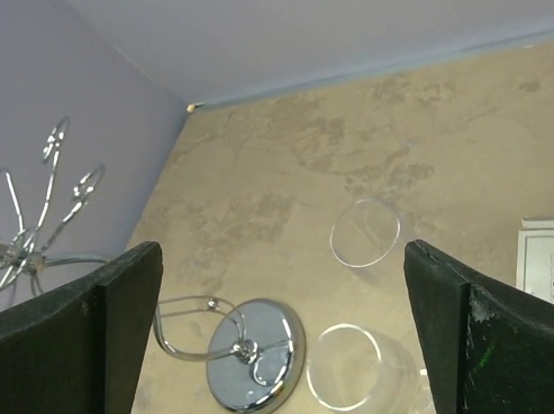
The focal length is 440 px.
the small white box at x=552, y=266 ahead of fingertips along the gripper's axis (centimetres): 11.7
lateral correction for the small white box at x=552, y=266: right
